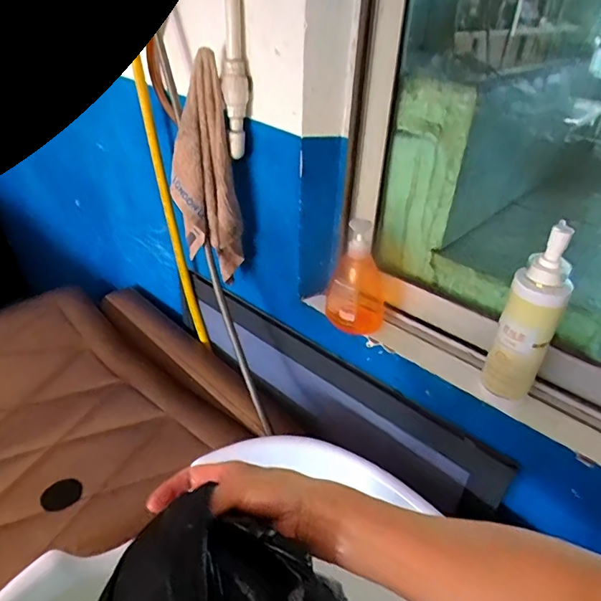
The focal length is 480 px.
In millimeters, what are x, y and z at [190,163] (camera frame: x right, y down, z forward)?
(-166, -207, 721)

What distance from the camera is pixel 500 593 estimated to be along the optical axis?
1.032 feet

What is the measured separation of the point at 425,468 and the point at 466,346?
0.197 metres

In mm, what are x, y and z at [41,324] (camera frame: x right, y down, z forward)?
(-632, 59, 1169)

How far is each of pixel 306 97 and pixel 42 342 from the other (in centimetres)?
85.8

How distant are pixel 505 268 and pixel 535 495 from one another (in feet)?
1.244

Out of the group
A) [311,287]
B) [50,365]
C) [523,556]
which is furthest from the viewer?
[50,365]

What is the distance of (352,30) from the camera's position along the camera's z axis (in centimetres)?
62.0

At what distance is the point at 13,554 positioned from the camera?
26.99 inches

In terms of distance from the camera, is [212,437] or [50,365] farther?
[50,365]

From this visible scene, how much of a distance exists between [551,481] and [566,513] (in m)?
0.047

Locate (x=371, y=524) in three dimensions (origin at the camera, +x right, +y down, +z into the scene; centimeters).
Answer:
(5.3, 16.5, 35.2)

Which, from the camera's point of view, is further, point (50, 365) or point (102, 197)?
point (102, 197)

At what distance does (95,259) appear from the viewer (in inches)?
54.63

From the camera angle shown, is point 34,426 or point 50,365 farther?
point 50,365

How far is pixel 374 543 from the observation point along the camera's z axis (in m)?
0.346

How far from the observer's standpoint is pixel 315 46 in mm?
616

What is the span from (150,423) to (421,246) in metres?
0.584

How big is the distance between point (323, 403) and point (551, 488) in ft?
1.239

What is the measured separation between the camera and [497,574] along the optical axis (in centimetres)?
31.8

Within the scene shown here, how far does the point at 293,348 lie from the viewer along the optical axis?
0.856m

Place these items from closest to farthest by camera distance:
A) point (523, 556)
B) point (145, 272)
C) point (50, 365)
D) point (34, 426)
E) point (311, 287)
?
1. point (523, 556)
2. point (311, 287)
3. point (34, 426)
4. point (50, 365)
5. point (145, 272)

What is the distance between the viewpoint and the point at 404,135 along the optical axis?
693mm
